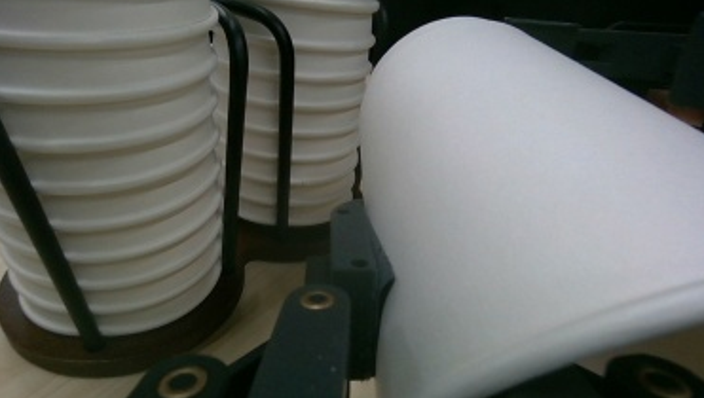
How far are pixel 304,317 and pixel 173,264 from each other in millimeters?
112 mm.
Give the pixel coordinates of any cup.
539,199
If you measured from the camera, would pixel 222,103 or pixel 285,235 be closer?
Pixel 222,103.
